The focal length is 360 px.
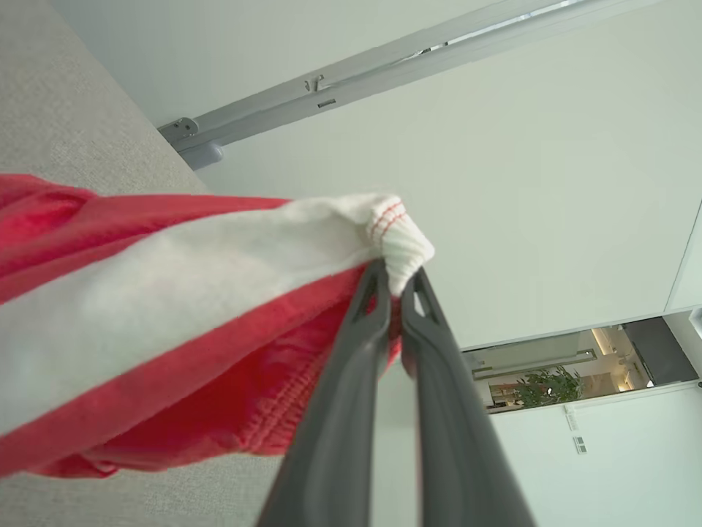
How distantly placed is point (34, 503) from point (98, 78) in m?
0.35

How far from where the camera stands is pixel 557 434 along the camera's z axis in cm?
276.3

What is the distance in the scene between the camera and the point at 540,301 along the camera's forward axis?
0.97 m

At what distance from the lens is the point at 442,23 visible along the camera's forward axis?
545 mm

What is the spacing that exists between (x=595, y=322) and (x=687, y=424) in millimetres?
2474

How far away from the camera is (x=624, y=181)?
0.71 metres

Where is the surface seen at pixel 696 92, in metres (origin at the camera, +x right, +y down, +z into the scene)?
(0.631, -0.313, 0.573)

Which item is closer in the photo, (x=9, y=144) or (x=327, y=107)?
(x=9, y=144)

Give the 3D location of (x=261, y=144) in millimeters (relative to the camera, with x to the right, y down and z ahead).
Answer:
(-183, -246, 741)

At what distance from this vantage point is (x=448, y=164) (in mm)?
731

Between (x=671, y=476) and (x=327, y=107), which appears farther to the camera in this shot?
(x=671, y=476)

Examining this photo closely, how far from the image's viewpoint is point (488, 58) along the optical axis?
1.904 ft

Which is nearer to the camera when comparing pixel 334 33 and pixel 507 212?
pixel 334 33

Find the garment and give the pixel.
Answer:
[130, 293]

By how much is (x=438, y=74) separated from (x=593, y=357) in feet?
13.00

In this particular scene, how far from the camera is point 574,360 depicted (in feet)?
11.71

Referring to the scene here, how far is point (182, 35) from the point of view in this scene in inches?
22.92

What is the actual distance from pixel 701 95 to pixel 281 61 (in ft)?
2.51
